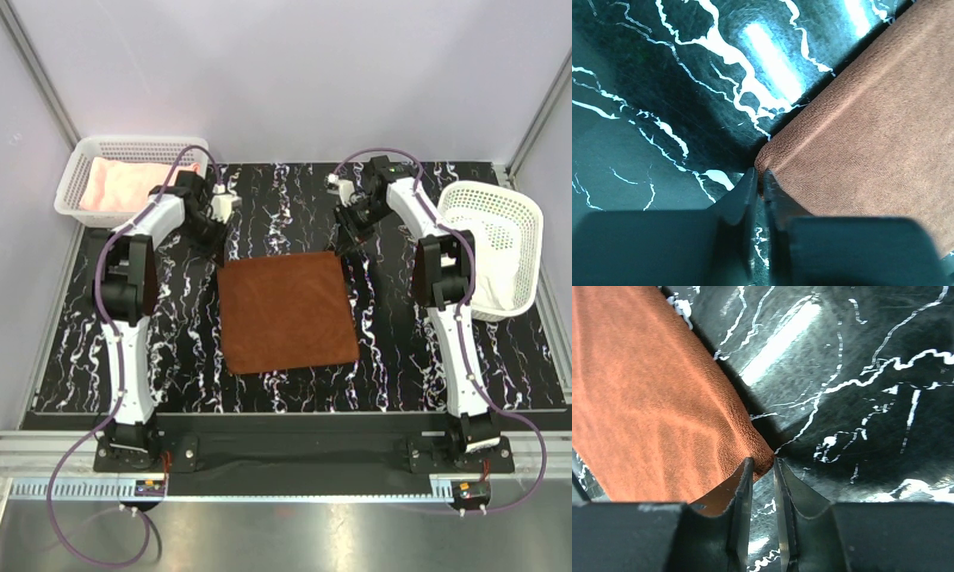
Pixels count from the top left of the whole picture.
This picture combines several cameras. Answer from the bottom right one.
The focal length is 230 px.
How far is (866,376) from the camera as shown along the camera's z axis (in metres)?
0.115

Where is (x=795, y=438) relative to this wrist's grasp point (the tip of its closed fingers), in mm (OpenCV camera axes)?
(21, -15, -3)

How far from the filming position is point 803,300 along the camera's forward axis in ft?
0.391

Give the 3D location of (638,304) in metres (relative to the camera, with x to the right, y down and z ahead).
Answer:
(-0.096, -0.096, 0.174)

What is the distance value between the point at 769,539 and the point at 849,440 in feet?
0.360

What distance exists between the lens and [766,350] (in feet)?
0.454

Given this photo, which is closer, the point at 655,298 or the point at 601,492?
the point at 655,298

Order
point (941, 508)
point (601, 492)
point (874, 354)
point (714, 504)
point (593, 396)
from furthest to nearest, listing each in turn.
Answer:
point (601, 492) > point (593, 396) > point (874, 354) > point (714, 504) > point (941, 508)

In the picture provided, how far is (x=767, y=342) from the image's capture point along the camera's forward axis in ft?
0.449

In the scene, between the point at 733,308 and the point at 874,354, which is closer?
the point at 874,354

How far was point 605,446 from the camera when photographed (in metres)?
0.271

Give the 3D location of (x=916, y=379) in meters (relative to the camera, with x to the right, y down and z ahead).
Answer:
(0.068, -0.024, 0.104)

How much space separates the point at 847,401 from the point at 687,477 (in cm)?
14.7

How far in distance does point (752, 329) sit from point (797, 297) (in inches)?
1.27

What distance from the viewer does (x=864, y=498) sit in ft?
0.442

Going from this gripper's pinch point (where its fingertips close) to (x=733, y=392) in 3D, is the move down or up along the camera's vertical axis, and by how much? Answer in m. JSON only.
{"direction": "up", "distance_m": 0.045}

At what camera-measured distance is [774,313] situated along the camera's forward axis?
0.129 meters

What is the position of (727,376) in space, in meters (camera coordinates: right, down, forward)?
(-0.026, -0.037, 0.159)

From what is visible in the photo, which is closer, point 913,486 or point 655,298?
point 913,486

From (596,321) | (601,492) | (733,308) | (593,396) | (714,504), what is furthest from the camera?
(601,492)

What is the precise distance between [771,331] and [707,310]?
51 millimetres

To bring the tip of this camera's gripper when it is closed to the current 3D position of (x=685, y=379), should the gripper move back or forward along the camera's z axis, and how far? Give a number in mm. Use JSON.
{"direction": "forward", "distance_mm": 21}

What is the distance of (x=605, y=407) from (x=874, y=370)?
0.853ft

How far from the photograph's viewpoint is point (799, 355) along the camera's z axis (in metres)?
0.129

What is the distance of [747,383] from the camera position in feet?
0.501

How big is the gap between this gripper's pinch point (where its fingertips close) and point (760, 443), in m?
0.012

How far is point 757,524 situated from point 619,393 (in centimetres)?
18.0
